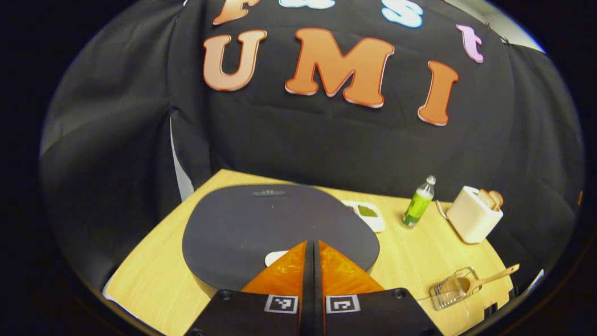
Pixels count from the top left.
farther from camera: the point at x=395, y=214 or the rice cooker at x=264, y=227? Answer in a sentence.
As for the point at x=395, y=214 and the rice cooker at x=264, y=227, the farther away is the point at x=395, y=214.
farther from camera: the point at x=215, y=136 or the point at x=285, y=101? Answer in a sentence.
As for the point at x=215, y=136 and the point at x=285, y=101, the farther away is the point at x=215, y=136.
farther from camera: the point at x=330, y=251 or the point at x=296, y=177? Answer in a sentence.
As for the point at x=330, y=251 and the point at x=296, y=177, the farther away is the point at x=296, y=177.
How far is the point at x=426, y=141 from where the picture was taken? Answer in a sentence.
The photo places the point at x=426, y=141 at a depth of 0.599 m.
Distance of the point at x=440, y=158 from camera < 1.2 m? Write 1 for yes and 0 for no.
1
